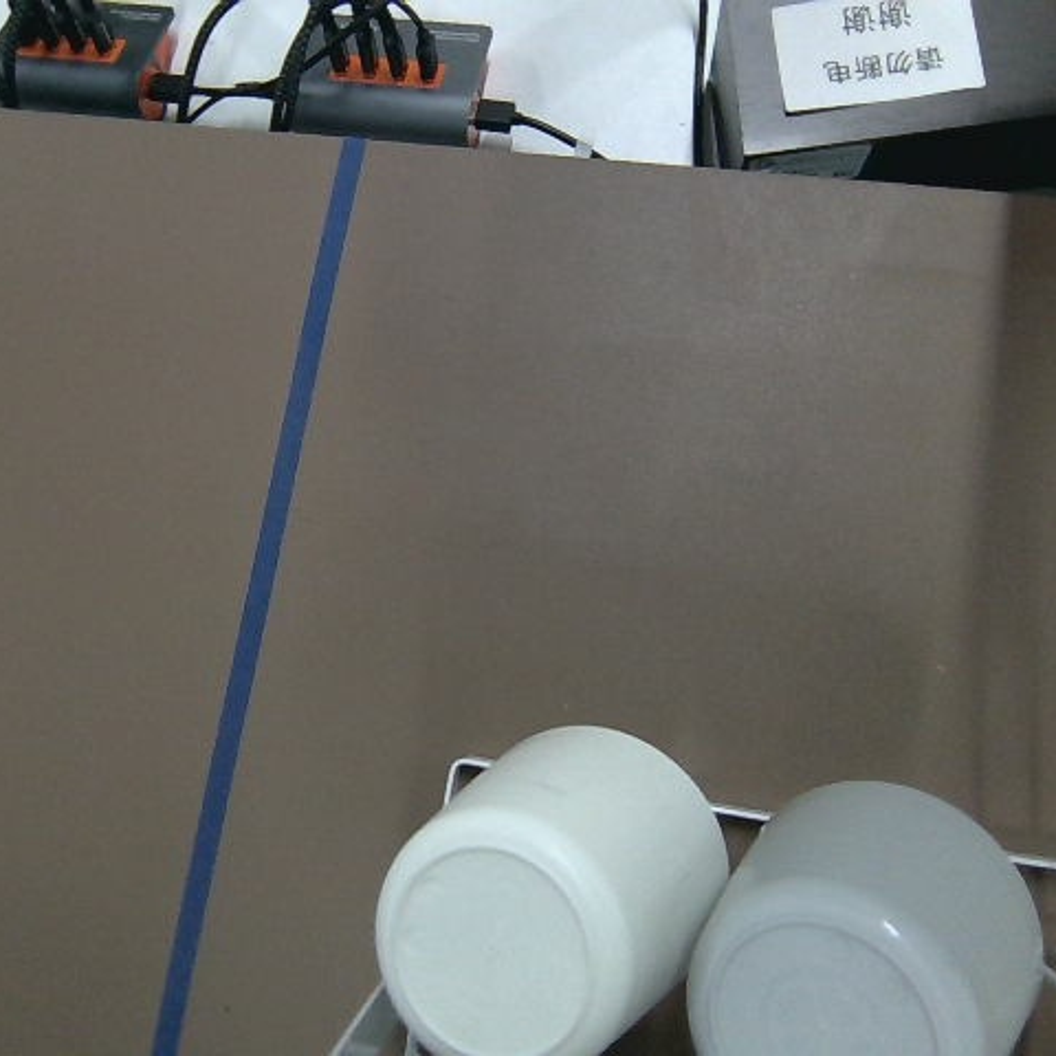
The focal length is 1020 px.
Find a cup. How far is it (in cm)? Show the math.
Position in the image: (544, 907)
Endpoints: (454, 799), (646, 1009)
Size in pixels = sqrt((646 - 454)^2 + (1009 - 799)^2) = 285 px
Real size ≈ 5.8 cm
Distance = focal length * real size / size in pixels = 1020 * 5.8 / 285 = 20.8 cm
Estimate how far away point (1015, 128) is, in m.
0.418
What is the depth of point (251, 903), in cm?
37.9
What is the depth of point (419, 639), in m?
0.385
